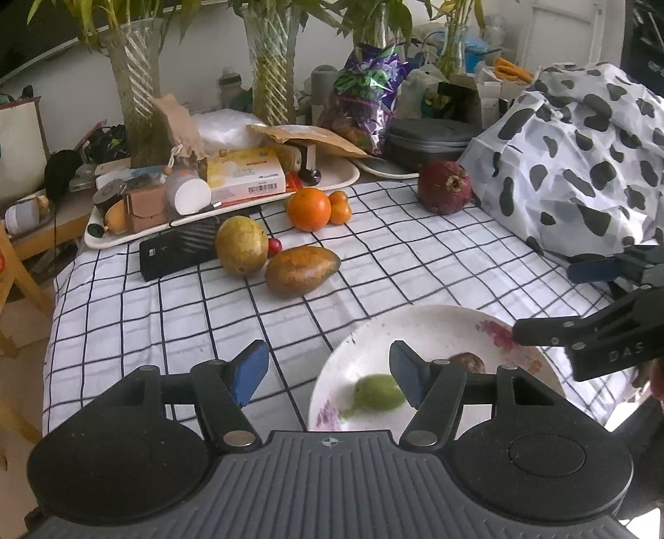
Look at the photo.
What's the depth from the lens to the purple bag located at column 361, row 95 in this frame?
446 millimeters.
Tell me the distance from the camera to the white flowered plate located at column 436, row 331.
248 millimeters.
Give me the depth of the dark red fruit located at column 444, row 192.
380 millimeters.
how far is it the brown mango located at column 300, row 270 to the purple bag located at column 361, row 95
347 millimeters.
